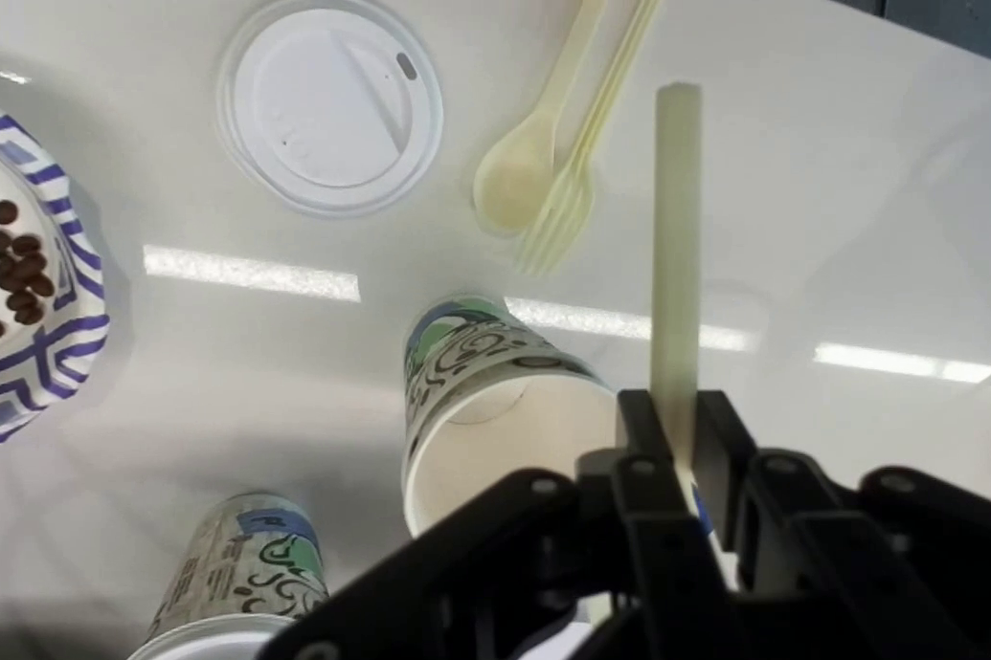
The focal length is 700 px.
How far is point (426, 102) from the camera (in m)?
0.29
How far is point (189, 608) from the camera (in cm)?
26.7
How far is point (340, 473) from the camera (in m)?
0.37
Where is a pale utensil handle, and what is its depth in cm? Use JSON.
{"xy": [679, 99], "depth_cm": 15.9}
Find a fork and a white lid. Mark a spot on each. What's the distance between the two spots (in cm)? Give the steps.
Fork: at (564, 213), depth ≈ 33.7 cm
White lid: at (329, 82), depth ≈ 28.0 cm
Gap across the image ≈ 10.3 cm
Depth gap = 33.7 - 28.0 = 5.7 cm
Distance = sqrt(gap across the image^2 + depth gap^2) = sqrt(10.3^2 + 5.7^2) = 11.8 cm
